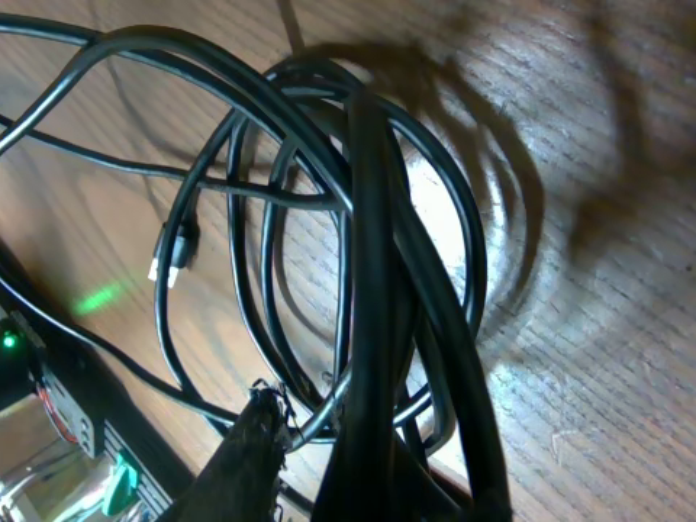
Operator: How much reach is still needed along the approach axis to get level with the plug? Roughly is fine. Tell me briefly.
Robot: About 12 cm, forward only.
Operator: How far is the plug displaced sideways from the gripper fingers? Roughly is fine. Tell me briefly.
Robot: About 5 cm left.
